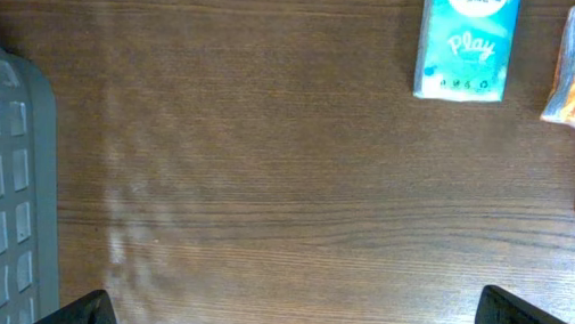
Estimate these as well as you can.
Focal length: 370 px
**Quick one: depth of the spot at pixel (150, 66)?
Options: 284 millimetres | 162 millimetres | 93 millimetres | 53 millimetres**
284 millimetres

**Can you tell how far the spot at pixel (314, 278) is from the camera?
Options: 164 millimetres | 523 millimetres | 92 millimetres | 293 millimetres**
293 millimetres

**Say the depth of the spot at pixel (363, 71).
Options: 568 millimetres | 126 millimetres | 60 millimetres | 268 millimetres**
268 millimetres

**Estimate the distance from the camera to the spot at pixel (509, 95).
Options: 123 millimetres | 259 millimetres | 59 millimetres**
259 millimetres

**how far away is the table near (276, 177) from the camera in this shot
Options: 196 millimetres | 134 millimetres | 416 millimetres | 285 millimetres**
285 millimetres

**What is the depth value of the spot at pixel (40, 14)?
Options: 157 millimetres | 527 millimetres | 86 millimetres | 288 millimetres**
288 millimetres

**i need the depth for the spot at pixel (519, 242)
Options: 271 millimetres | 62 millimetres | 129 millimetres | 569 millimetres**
271 millimetres

